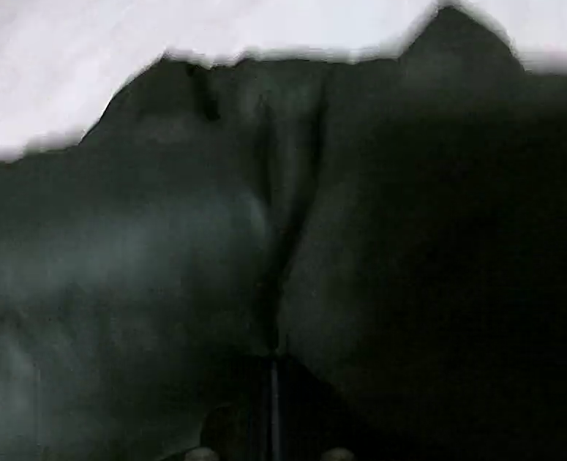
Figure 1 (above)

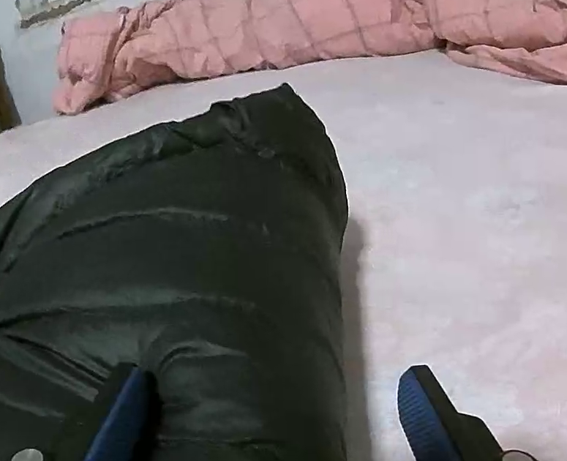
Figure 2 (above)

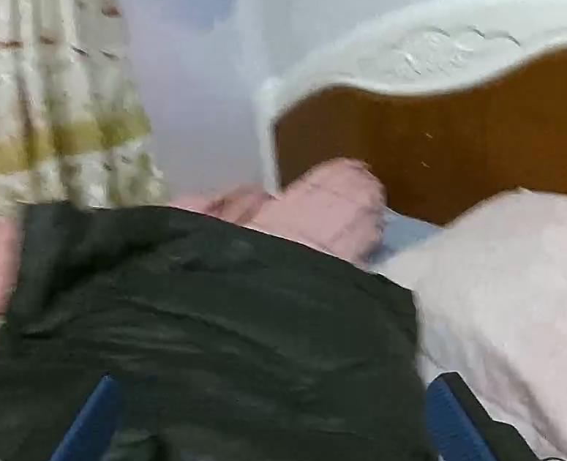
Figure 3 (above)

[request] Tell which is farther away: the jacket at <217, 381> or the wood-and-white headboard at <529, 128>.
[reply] The wood-and-white headboard.
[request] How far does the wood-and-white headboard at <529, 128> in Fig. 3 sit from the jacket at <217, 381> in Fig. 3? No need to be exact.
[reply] 701 millimeters.
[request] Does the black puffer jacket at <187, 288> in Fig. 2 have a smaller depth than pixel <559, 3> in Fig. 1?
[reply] Yes.
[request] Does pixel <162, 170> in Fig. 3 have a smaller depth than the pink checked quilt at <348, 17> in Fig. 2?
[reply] No.
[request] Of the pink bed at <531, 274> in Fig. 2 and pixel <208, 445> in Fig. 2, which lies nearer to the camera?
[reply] Pixel <208, 445> in Fig. 2.
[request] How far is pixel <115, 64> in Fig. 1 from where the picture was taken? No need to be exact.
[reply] 268 millimeters.
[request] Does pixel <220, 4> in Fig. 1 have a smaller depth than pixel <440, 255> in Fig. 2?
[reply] Yes.
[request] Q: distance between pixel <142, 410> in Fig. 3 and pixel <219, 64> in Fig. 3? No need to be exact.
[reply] 1394 millimeters.
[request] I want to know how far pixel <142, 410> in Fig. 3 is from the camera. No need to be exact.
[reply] 149 millimeters.
